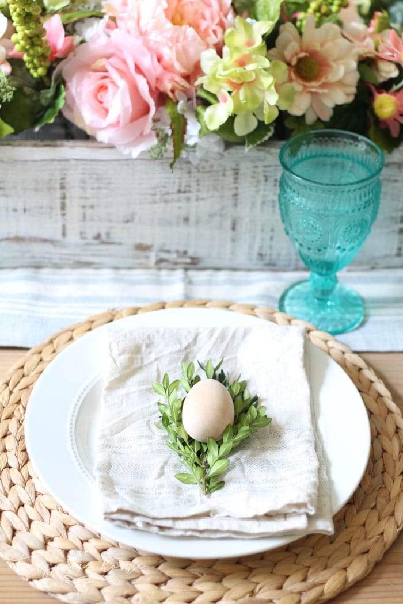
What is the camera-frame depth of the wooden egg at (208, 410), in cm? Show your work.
Opposite edges: (205, 378), (205, 442)
Actual size across the line of sight ≈ 5.7 cm
Size in the image = 442 − 378 = 64 px
Focal length ≈ 710 px
Distance = focal length × actual size / size in the image = 710 × 5.7 / 64 = 63.2 cm
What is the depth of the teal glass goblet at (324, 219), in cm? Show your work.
Opposite edges: (344, 131), (322, 331)
Actual size across the line of sight ≈ 24.9 cm
Size in the image = √((344 − 322)² + (331 − 131)²) = 201 px
Distance = focal length × actual size / size in the image = 710 × 24.9 / 201 = 88.0 cm
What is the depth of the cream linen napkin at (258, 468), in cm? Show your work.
Opposite edges: (94, 458), (323, 459)
Actual size across the line of sight ≈ 20.8 cm
Size in the image = √((323 − 94)² + (459 − 458)²) = 229 px
Distance = focal length × actual size / size in the image = 710 × 20.8 / 229 = 64.5 cm
